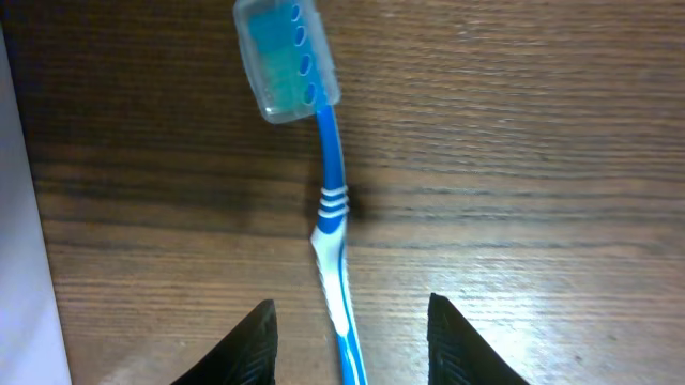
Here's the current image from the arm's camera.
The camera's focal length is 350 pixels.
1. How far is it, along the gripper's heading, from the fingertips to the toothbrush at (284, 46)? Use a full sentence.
The forward offset of the toothbrush at (284, 46) from the gripper's fingertips along the tool axis is 34 millimetres.
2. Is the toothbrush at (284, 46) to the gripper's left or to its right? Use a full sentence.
To grasp the toothbrush at (284, 46), the jaws have to slide left.
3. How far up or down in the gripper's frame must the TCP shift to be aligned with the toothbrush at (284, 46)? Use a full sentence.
The TCP, moving up or down in gripper coordinates to center on the toothbrush at (284, 46), needs to go 68 millimetres up.
